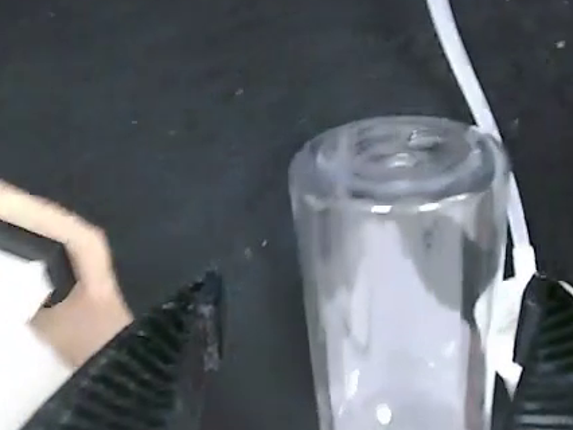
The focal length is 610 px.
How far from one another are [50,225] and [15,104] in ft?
0.115

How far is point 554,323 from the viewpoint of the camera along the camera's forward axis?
107 millimetres

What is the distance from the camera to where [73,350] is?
0.191 metres

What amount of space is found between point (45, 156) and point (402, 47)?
92 millimetres

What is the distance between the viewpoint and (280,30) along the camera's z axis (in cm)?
13.2

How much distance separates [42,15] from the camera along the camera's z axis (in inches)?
5.34

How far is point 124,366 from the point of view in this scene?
0.336 feet

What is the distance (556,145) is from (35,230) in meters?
0.133

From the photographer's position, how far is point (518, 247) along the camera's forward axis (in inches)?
5.97

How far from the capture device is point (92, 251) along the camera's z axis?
0.556 ft

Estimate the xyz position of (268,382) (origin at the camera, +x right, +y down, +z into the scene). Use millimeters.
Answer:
(-6, 53, 193)

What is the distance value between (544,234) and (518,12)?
55mm

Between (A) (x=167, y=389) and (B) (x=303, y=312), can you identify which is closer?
(A) (x=167, y=389)

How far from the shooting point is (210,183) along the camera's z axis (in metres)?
0.157

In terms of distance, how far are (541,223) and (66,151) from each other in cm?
11.8

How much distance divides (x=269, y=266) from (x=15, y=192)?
0.232ft

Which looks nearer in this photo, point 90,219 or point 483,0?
point 483,0

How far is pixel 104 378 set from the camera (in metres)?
0.099

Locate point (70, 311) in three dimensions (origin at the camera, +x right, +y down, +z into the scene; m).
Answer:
(-0.065, 0.029, 0.184)

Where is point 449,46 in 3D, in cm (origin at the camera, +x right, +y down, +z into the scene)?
(3.5, -3.6, 13.0)
